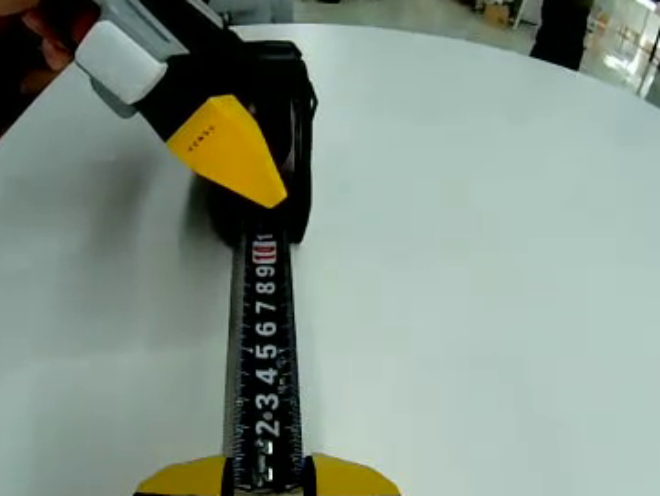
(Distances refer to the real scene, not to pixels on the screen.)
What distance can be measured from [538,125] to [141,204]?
0.35 meters

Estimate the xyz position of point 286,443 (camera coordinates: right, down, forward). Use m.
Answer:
(-0.012, 0.060, 0.108)

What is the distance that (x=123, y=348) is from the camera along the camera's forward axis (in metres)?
0.15

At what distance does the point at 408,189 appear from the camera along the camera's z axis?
236mm

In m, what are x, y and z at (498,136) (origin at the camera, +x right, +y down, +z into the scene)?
(0.145, -0.094, 0.299)

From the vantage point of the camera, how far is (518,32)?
337.1cm

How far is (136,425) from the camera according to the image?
0.13 metres

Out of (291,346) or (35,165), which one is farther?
(35,165)

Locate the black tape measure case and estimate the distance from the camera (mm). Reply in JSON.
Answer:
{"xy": [278, 136], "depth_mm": 178}

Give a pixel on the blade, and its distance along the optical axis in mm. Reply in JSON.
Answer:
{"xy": [267, 366], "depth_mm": 124}

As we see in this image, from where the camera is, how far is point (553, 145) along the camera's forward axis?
0.31 m

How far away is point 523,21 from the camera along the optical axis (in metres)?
3.52

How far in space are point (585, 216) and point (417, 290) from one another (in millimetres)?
167

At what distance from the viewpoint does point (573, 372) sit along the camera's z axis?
161mm

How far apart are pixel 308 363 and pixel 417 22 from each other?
354.8cm

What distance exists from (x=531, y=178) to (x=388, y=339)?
0.18 m

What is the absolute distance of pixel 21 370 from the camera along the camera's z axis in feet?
0.43

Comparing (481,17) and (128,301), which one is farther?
(481,17)
